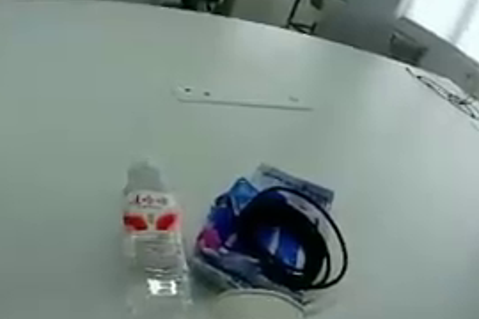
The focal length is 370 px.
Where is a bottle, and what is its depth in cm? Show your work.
Location: (151, 213)
Edge pixels: (124, 250), (181, 246)
Span in the image = sqrt((181 - 124)^2 + (250 - 246)^2) = 57 px
Real span ≈ 4.5 cm
Distance = focal length * real span / span in the image = 370 * 4.5 / 57 = 29.2 cm
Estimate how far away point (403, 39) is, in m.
2.45
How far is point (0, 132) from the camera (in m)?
0.39
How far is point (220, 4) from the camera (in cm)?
331.0
